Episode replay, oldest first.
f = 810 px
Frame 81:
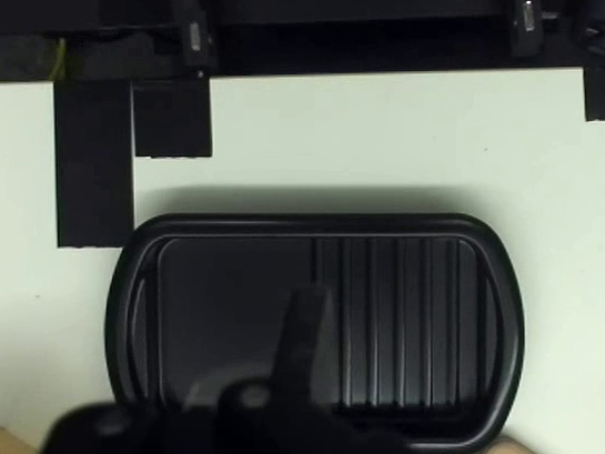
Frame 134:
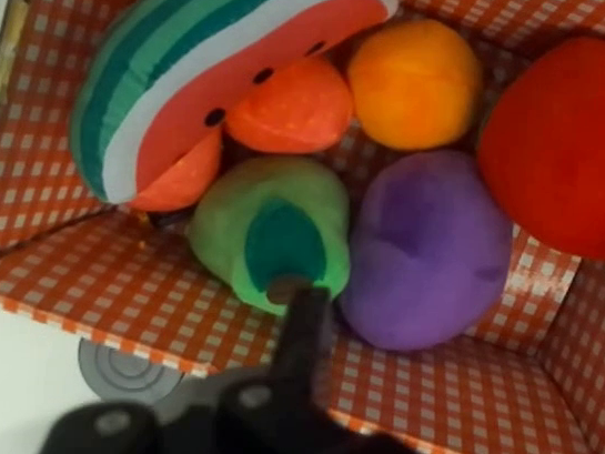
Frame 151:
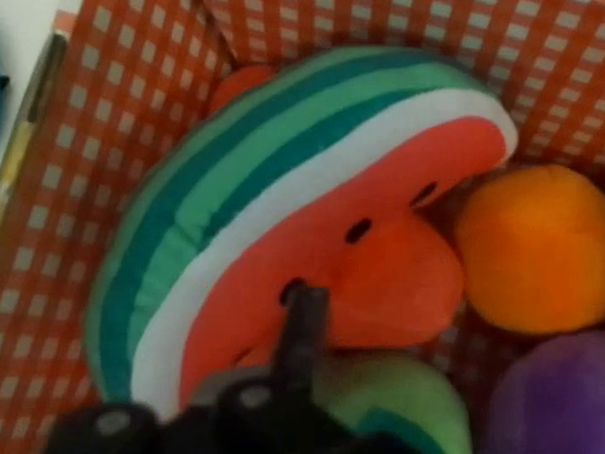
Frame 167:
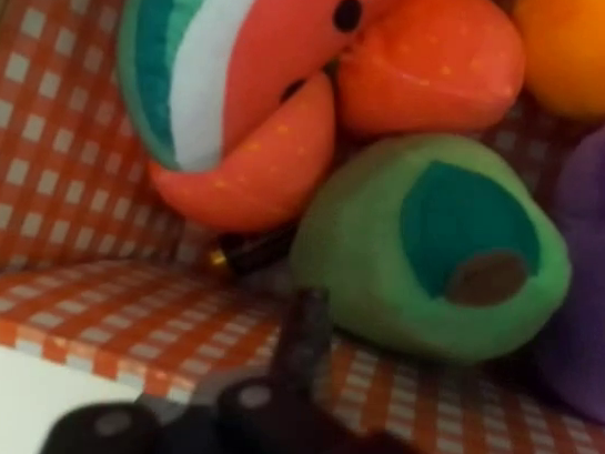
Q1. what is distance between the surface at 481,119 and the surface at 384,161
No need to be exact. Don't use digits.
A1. thirty-four millimetres

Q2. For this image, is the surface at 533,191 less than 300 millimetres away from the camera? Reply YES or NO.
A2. YES

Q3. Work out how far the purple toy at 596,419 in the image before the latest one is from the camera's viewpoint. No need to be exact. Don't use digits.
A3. two hundred eight millimetres

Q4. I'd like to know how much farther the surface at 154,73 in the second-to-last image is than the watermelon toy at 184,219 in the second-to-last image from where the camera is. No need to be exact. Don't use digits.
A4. fifty millimetres

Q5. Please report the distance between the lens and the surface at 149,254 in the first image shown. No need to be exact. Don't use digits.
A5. five hundred sixteen millimetres

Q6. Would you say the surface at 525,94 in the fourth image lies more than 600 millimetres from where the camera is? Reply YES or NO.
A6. NO

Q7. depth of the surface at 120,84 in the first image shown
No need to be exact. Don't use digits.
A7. five hundred thirty-five millimetres

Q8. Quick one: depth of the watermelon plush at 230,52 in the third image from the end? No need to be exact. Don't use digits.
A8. two hundred sixty-seven millimetres

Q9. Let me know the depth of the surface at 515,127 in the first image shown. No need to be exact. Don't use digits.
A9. five hundred thirteen millimetres

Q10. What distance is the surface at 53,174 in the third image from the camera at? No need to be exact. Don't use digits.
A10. two hundred five millimetres

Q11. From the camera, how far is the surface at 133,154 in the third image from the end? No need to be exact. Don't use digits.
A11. two hundred eighty millimetres

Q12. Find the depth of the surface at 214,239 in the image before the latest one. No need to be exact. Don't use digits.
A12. one hundred eighty-two millimetres

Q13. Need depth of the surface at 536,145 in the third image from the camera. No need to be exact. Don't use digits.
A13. two hundred fifty-nine millimetres

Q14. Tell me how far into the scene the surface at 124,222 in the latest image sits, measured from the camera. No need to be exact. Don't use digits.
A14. two hundred twenty-five millimetres

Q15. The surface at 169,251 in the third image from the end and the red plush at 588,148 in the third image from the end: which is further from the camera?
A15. the surface at 169,251 in the third image from the end

